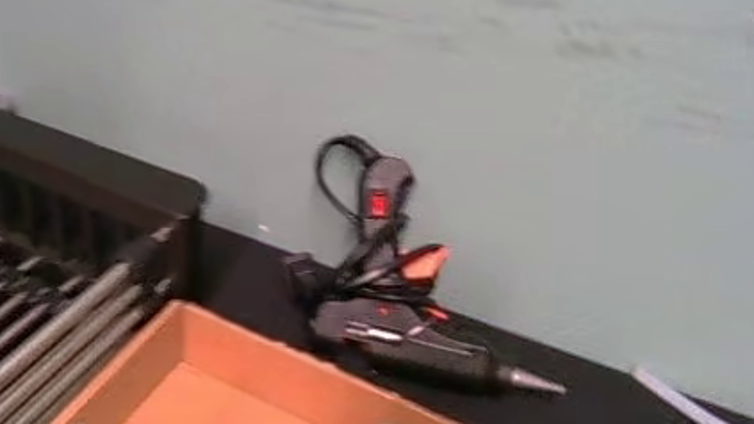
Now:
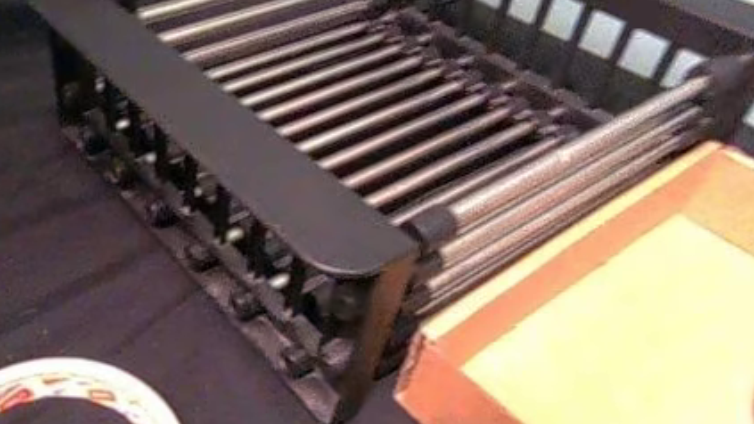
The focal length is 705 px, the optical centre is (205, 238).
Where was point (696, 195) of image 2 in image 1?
[185, 344]
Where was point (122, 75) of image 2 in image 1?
out of view
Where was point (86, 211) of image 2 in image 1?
out of view
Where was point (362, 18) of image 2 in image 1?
out of view
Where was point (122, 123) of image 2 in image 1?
out of view
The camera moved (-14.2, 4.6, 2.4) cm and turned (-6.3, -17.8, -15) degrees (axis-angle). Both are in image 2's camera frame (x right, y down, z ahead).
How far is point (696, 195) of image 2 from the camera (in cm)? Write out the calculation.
Same point in image 1: (185, 344)
Lens distortion: small
With the camera's turn undone = (185, 344) rotated by (6.3, 17.8, 15) degrees = (388, 289)
Parallax in x = 388 - 696 = -308 px
Pixels from centre = 388 - 205 = 183 px
Depth = (focal length × move right - pixels from centre × move ahead) / parallax = (705 × (-14.2) - 183 × 2.4) / (-308) = (-10011 - 439.2) / (-308) = -10450.2 / (-308) = 33.9 cm
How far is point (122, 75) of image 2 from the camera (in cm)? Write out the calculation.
Same point in image 1: out of view, so can't triangulate
Depth ≈ 25.7 cm
